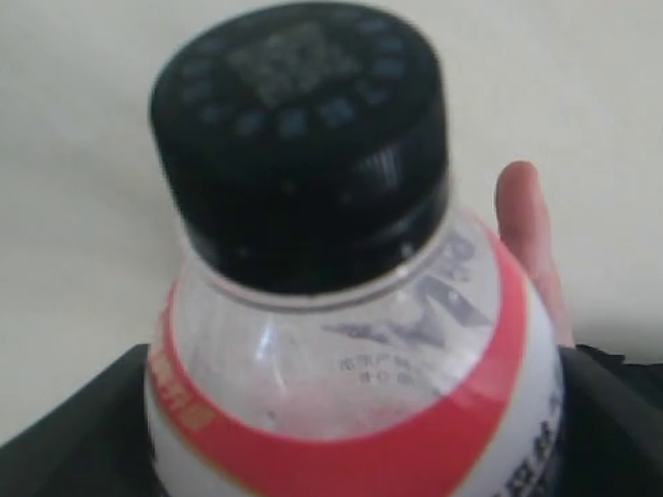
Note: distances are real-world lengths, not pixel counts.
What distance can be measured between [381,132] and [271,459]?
0.042m

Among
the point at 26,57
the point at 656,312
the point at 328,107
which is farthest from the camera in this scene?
the point at 656,312

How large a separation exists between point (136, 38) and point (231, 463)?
0.280m

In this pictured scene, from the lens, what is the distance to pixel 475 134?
388mm

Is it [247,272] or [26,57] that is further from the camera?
[26,57]

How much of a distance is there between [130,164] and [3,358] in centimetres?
10.5

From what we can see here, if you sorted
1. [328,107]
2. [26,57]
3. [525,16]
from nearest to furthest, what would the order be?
[328,107] → [26,57] → [525,16]

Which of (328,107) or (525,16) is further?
(525,16)

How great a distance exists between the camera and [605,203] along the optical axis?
0.425 meters

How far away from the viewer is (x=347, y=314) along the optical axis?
0.082m

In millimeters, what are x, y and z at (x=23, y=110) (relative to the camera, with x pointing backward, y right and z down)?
(-308, -140, -63)

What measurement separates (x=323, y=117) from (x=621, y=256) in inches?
16.21

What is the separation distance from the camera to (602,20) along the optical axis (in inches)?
16.21

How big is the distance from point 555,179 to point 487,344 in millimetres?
350

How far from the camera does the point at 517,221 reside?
234 millimetres

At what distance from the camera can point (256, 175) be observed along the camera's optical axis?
2.61 inches

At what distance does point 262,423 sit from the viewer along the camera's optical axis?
0.084m

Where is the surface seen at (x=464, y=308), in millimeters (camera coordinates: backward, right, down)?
(-86, 17, 8)

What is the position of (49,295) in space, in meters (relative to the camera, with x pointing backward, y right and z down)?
(-0.320, -0.131, 0.022)

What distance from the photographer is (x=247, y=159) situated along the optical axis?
2.62 inches

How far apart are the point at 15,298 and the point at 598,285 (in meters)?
0.336

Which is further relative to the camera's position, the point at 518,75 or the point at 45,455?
the point at 518,75

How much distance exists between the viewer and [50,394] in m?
0.325
